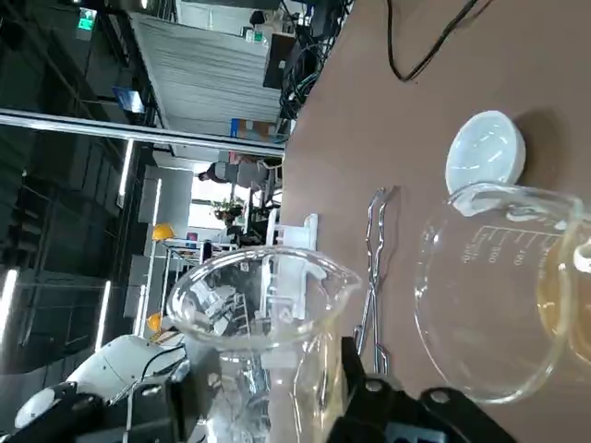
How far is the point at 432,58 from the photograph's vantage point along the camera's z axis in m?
0.362

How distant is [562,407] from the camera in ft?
0.636

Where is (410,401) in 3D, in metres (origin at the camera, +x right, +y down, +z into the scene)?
(0.033, 0.053, 0.105)

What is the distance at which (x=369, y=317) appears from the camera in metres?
0.449

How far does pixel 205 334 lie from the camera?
0.359 ft

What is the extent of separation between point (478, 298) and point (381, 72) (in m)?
0.401

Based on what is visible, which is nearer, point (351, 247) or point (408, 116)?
point (408, 116)

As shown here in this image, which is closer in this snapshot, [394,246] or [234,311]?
[234,311]

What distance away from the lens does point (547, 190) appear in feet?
0.705

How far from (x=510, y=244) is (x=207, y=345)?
0.137m

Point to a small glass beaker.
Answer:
(264, 318)

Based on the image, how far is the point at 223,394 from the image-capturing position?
114mm

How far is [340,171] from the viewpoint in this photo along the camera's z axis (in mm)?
635

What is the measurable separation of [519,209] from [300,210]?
792mm

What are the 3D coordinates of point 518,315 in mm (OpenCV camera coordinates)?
(109, 45, 174)

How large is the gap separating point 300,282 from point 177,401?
0.062 meters

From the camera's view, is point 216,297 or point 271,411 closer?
point 271,411

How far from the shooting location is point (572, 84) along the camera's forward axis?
0.679 feet
